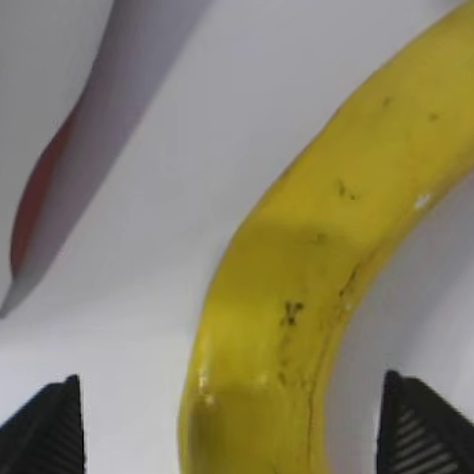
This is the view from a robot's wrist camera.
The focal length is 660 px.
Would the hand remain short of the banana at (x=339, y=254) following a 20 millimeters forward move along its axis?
yes
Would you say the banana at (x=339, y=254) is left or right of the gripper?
My answer: right.
